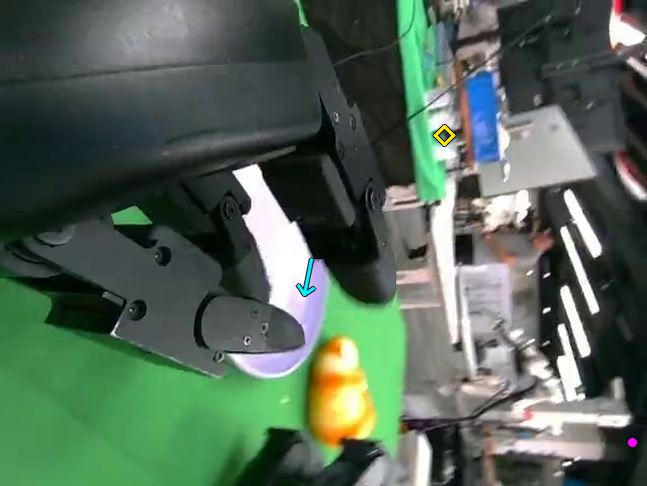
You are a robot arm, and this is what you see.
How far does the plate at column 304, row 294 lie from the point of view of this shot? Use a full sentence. The depth at the plate at column 304, row 294 is 0.37 meters.
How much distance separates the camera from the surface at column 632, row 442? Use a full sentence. Looking through the camera, the surface at column 632, row 442 is about 4.37 meters away.
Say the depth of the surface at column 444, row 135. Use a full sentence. By my estimate, the surface at column 444, row 135 is 1.15 meters from the camera.
